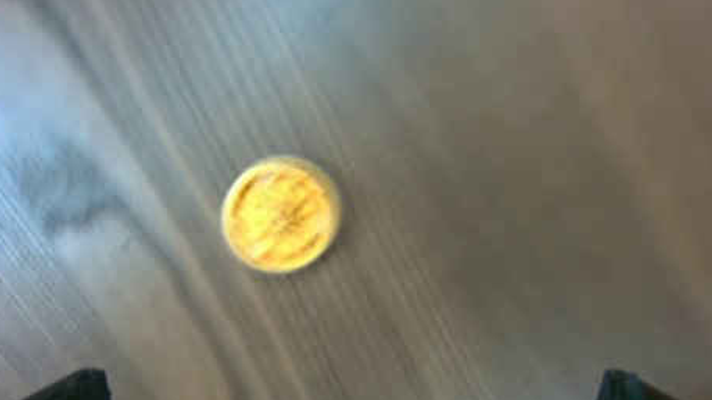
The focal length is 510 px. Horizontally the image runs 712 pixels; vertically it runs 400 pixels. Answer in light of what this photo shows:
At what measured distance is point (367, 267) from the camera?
26.2 cm

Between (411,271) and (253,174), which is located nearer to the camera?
(253,174)

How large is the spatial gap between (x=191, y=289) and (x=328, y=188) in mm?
89

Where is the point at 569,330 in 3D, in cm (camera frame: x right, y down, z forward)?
(11.6, 7.1, 27.2)

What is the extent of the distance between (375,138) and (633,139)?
13.8 centimetres

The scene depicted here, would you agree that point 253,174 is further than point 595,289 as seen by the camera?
No

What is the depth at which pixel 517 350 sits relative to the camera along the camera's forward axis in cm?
27.0

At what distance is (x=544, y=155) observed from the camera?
10.46 inches

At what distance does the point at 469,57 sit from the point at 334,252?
0.12 m

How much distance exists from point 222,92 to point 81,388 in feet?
0.62

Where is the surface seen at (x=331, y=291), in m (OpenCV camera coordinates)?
(-0.012, 0.047, 0.261)

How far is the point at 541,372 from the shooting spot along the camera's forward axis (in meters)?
0.27

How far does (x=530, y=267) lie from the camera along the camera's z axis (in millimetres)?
268

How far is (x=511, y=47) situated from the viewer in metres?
0.26

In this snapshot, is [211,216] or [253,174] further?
[211,216]

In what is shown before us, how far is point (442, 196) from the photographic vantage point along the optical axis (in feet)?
0.86

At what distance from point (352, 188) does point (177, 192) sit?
8.7 centimetres

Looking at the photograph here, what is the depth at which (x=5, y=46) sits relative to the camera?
0.796ft

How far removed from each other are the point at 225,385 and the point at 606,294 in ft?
0.69

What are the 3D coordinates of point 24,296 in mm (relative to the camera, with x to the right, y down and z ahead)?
(-166, 48, 250)

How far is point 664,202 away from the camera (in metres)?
0.27
